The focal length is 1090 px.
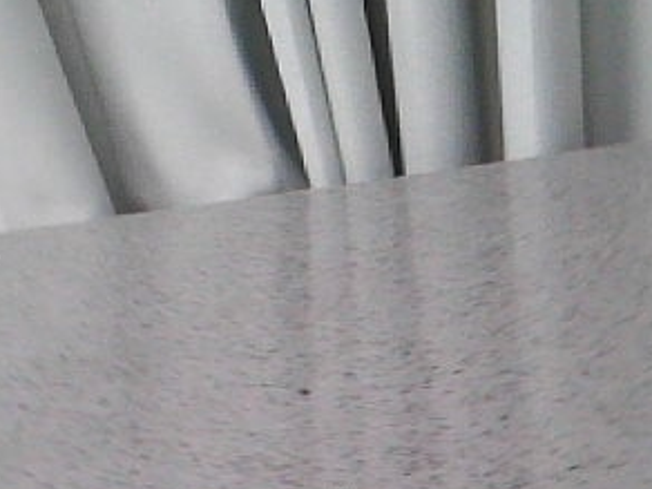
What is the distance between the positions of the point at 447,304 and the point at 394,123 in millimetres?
235

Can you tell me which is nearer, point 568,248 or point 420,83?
point 568,248

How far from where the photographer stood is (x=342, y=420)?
13.90 inches

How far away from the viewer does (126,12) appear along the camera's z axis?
62.9 centimetres

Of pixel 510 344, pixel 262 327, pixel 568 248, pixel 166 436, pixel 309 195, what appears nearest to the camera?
pixel 166 436

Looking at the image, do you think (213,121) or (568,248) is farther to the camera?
(213,121)

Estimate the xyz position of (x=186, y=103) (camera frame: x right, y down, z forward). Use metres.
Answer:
(-0.082, -0.083, 0.648)

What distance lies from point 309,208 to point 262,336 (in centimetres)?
15.8

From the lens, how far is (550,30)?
61.0 cm

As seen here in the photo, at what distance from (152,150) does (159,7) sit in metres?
0.084

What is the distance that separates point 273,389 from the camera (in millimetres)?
381

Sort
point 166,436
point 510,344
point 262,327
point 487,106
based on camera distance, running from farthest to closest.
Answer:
point 487,106, point 262,327, point 510,344, point 166,436

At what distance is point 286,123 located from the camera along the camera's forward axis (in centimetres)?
65.7

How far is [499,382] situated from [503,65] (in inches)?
11.91

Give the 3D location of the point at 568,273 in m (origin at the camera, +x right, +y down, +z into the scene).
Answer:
(0.097, 0.012, 0.446)

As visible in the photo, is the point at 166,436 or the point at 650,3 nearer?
the point at 166,436

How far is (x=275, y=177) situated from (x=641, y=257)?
0.271m

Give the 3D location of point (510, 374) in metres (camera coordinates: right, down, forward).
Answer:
(0.062, 0.044, 0.368)

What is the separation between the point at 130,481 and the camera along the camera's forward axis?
0.333 metres

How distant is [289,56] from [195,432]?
1.021 feet

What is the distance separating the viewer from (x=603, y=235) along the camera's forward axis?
482 millimetres

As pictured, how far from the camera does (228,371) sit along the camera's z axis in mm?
400

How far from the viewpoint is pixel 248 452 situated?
340mm
